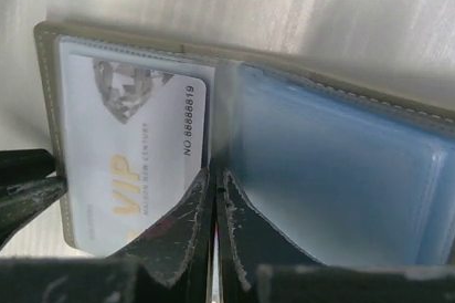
Is the direct distance between the pale credit card and the gripper's fingertips over 7 cm? Answer: no
to avoid bumping into the card holder seen at (373, 177), should the gripper go left or right? Answer: left
As seen in the frame, should the pale credit card be carried up or down to reach the card holder seen at (373, 177)? Answer: down
